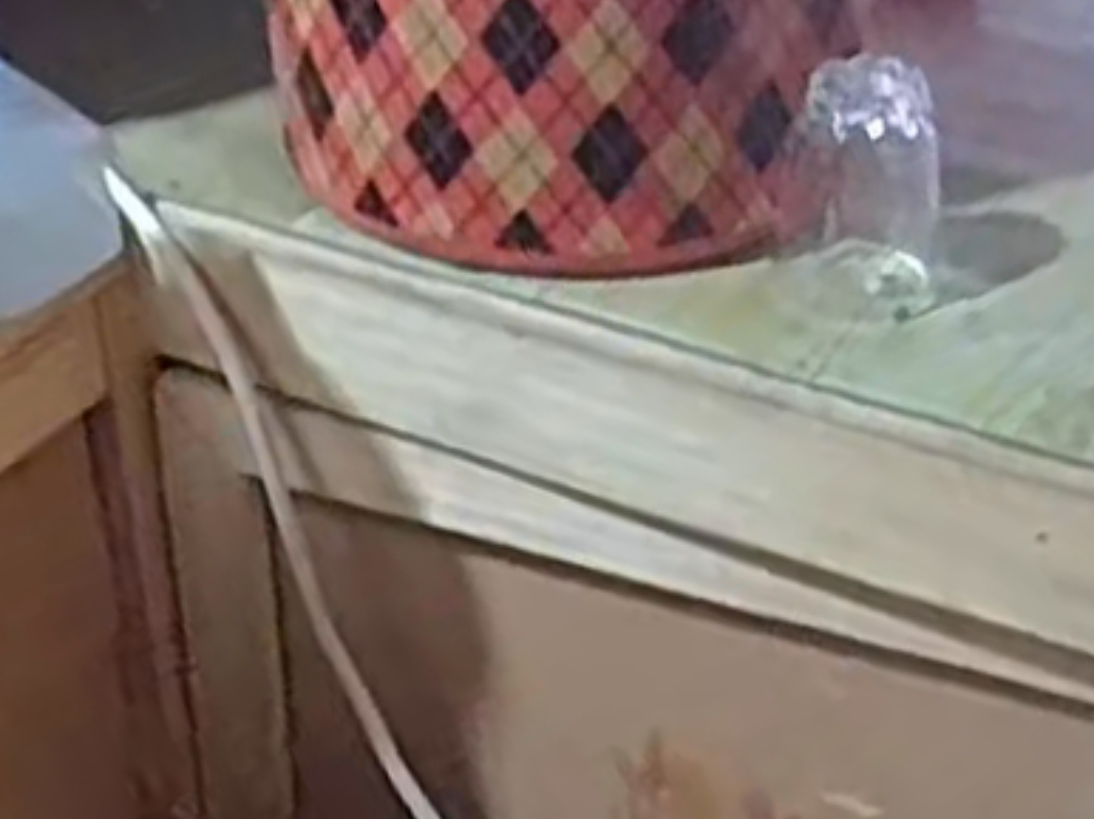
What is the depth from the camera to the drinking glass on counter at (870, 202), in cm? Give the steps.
Opposite edges: (858, 52), (902, 316)
Real span across the line of sight: about 11.2 cm
Span in pixels = sqrt((902 - 858)^2 + (316 - 52)^2) = 268 px
Focal length: about 1890 px
Depth = focal length * real span / span in pixels = 1890 * 11.2 / 268 = 79.0 cm
